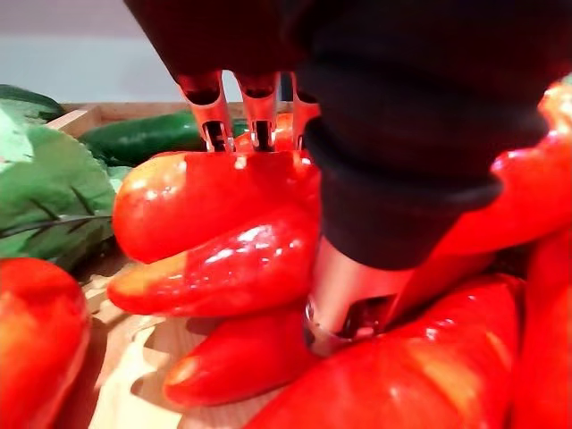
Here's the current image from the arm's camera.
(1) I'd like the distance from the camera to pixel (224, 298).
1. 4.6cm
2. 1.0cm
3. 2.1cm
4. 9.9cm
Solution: 4
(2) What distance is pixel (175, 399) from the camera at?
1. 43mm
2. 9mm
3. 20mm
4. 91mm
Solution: 4
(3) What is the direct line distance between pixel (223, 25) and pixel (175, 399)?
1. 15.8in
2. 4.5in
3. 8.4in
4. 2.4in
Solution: 2
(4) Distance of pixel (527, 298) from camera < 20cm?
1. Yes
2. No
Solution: 1
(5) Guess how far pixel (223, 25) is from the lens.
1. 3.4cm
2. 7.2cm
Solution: 2
